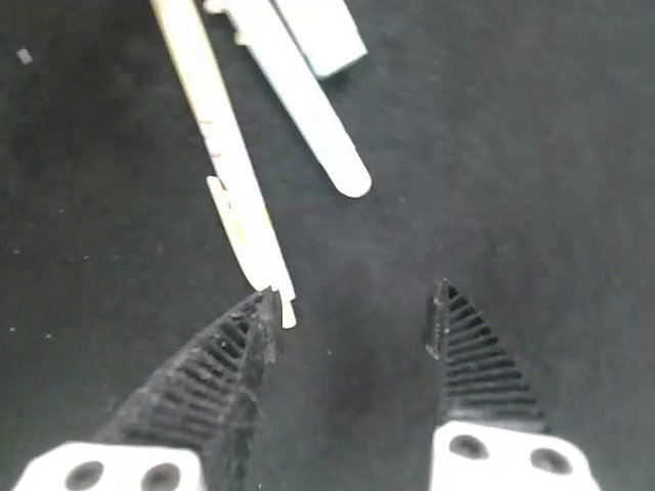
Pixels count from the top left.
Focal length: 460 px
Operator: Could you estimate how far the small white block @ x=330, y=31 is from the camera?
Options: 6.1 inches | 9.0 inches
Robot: 6.1 inches
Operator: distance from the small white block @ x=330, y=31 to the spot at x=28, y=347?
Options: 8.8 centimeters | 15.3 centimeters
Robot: 15.3 centimeters
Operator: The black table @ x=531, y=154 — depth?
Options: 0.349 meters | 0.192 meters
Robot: 0.192 meters
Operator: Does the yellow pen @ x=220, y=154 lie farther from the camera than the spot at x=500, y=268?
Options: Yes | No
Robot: No
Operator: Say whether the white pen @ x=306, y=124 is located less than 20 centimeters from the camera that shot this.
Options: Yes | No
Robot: Yes
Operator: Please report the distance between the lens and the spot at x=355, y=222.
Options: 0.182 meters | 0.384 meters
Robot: 0.182 meters
